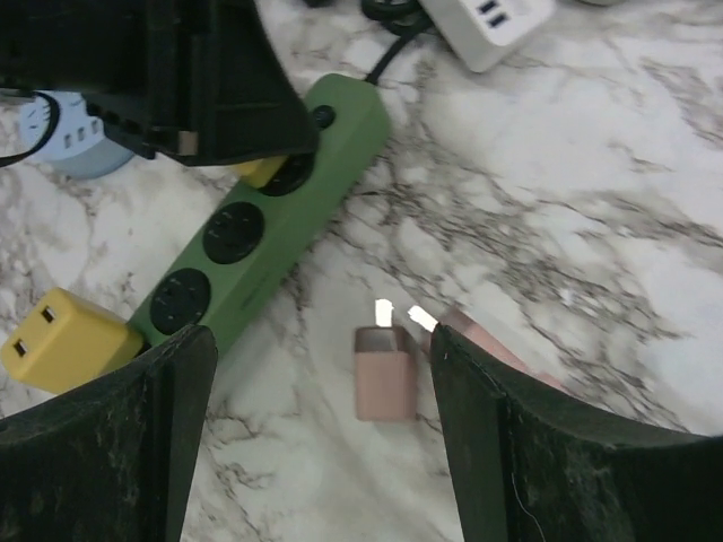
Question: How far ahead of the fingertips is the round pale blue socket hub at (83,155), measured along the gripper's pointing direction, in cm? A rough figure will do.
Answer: 21cm

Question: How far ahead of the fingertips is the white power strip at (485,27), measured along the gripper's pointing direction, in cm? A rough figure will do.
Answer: 20cm

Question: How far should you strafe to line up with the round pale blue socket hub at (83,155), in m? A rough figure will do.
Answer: Left by 0.18m

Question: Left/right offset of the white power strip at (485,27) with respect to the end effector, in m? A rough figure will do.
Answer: Right by 0.09m

